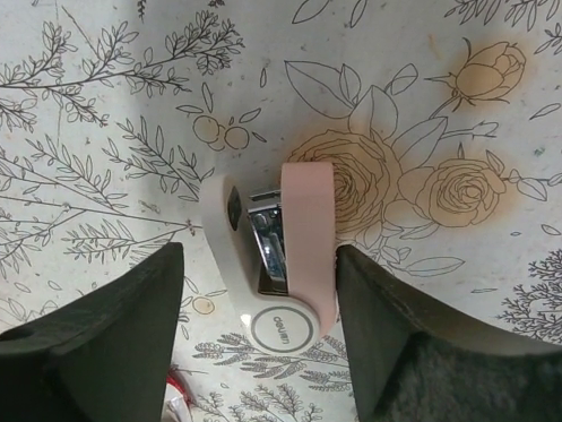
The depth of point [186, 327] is 19 cm.
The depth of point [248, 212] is 14 cm.
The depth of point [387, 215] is 16 cm.
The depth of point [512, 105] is 14 cm.
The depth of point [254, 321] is 15 cm.
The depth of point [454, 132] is 14 cm.
